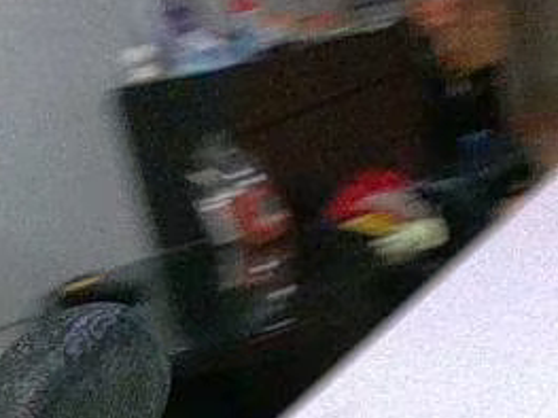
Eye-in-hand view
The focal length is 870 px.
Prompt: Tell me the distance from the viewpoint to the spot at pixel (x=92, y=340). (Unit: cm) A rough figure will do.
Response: 8

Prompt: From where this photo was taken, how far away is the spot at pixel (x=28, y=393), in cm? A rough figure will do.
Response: 7

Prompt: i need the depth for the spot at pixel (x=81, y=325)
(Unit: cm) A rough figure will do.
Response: 9

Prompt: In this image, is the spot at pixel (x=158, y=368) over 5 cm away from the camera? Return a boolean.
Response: True

